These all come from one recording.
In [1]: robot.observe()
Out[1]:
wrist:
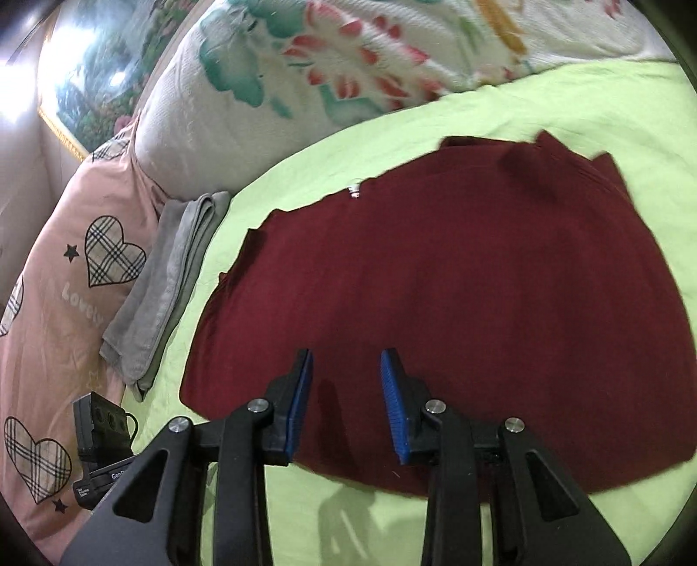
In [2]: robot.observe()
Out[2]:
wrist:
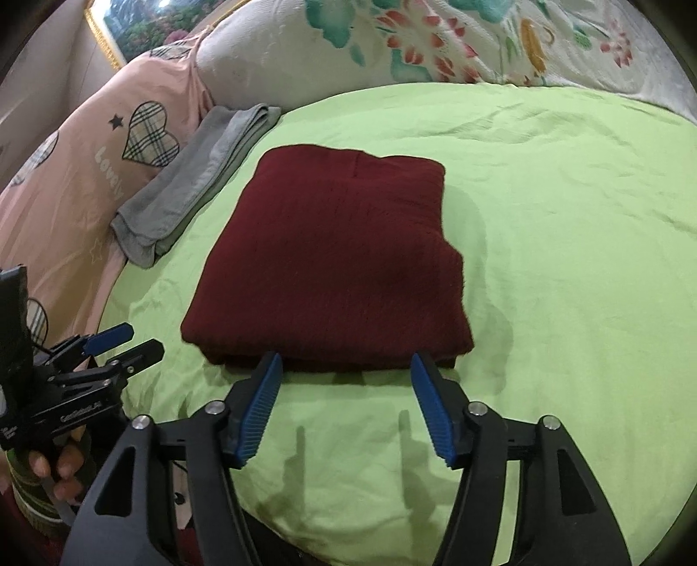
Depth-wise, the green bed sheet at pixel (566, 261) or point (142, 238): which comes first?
green bed sheet at pixel (566, 261)

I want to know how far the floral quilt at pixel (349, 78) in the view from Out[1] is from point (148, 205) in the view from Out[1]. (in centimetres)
61.2

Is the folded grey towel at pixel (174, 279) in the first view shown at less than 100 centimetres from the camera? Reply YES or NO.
YES

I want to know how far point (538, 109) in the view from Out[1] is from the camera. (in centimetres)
17.6

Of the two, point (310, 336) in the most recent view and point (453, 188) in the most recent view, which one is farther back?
point (453, 188) in the most recent view

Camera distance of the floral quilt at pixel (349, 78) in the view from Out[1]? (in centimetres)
30.4

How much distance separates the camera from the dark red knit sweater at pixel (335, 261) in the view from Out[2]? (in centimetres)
17.1

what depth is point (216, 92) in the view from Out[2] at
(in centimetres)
55.2

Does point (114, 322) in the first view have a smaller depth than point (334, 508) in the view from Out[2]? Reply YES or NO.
NO

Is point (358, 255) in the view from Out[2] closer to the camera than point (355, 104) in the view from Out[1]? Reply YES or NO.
YES

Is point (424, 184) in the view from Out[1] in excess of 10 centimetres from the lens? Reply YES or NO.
YES

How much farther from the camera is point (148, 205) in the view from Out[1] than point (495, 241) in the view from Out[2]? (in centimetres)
35.7

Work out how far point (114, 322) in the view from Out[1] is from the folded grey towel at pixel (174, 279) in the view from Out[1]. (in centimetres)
25.8

